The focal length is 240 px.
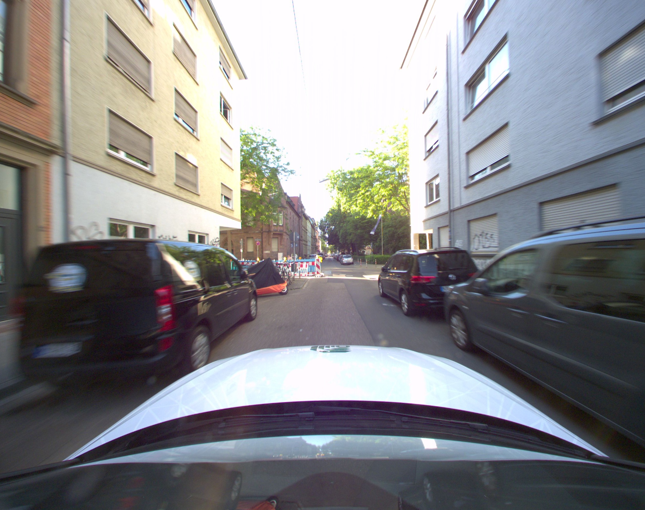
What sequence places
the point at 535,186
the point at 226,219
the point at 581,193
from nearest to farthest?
the point at 581,193 < the point at 535,186 < the point at 226,219

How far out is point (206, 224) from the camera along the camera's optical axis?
1256 cm

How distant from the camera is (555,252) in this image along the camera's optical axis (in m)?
2.27

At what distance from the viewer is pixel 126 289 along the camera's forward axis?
2607mm

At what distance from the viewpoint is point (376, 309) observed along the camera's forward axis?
658cm

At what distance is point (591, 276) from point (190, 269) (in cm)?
409

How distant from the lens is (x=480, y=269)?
334 centimetres

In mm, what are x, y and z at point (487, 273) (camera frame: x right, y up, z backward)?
(2162, -269, -3258)

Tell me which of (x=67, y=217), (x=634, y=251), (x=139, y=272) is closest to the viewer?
(x=634, y=251)

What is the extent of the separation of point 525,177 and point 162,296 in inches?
355

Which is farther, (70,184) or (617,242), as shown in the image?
(70,184)

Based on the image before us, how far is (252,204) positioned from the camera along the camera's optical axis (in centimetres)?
2475

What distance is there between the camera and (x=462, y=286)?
12.4 ft

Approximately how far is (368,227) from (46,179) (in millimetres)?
38480

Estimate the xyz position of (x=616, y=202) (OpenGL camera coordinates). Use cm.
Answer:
(569, 100, -475)

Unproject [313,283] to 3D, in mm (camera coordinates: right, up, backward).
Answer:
(-739, -1565, -12992)

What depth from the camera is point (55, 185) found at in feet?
18.5

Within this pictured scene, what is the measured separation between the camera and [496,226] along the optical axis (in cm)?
825

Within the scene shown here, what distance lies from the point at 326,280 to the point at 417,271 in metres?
8.74

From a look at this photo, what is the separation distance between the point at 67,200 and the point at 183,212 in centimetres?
466

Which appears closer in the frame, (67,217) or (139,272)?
(139,272)

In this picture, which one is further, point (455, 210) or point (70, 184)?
point (455, 210)

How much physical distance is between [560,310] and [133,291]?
415cm
